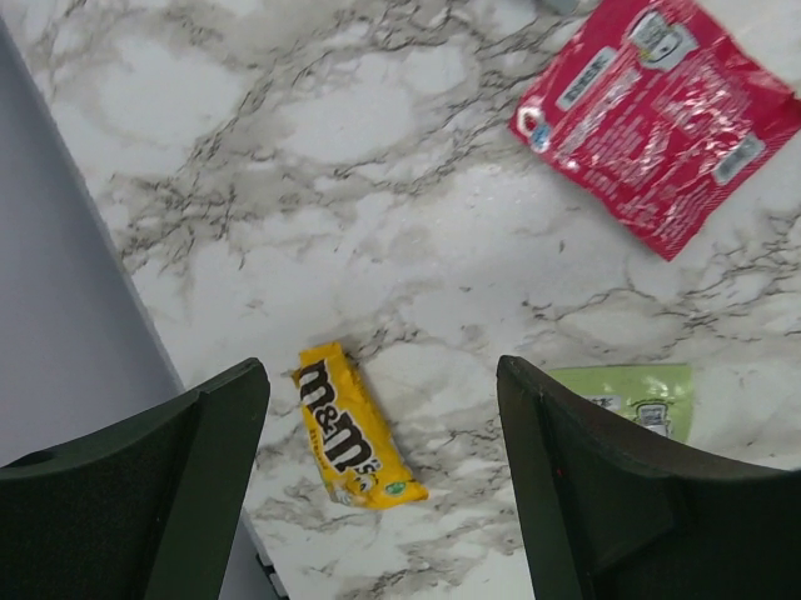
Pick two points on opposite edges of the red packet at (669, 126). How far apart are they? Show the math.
Physical span ≈ 10.1 cm
Edge pixels: (572, 38), (736, 187)
Span in pixels = √((736 − 572)² + (187 − 38)²) = 222 px
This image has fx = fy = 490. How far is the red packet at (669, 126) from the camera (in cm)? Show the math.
Depth = focal length × physical span ÷ span in pixels = 490 × 10.1 ÷ 222 = 22.3 cm
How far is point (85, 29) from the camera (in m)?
0.30
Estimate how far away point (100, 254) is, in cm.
36.0
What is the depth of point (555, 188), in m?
0.25
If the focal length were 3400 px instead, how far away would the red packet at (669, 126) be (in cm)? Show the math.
Depth = focal length × physical span ÷ span in pixels = 3400 × 10.1 ÷ 222 = 154.7 cm
